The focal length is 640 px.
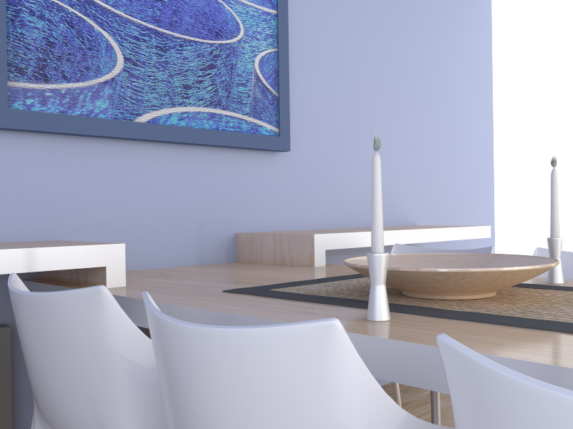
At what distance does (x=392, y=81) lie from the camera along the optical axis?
11.2 feet

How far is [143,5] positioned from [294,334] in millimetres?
1868

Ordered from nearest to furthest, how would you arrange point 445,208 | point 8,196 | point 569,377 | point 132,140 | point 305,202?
point 569,377, point 8,196, point 132,140, point 305,202, point 445,208

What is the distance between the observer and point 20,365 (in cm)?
208

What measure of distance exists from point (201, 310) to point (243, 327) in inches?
22.6

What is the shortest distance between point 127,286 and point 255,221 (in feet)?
3.28

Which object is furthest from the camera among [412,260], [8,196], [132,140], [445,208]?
[445,208]

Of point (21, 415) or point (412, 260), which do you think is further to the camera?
point (21, 415)

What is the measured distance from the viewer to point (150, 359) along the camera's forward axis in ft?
4.01

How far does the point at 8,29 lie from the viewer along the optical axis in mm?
1995

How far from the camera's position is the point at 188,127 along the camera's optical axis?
7.99 feet

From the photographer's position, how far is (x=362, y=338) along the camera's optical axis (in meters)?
1.03

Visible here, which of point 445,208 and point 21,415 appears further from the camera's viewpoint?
point 445,208

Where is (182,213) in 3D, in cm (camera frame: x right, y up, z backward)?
(-41, 0, -250)

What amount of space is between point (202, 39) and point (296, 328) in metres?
1.94

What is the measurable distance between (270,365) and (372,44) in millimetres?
2788

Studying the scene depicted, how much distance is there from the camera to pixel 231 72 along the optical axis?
259cm

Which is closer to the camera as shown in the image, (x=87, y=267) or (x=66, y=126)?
(x=87, y=267)

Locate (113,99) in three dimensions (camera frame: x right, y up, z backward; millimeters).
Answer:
(-599, 399, -2231)

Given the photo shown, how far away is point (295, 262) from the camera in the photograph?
95.2 inches

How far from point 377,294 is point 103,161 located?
1.43m

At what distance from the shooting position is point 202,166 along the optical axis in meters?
2.57

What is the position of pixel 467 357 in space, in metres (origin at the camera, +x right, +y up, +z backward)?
(0.17, -0.13, -0.59)
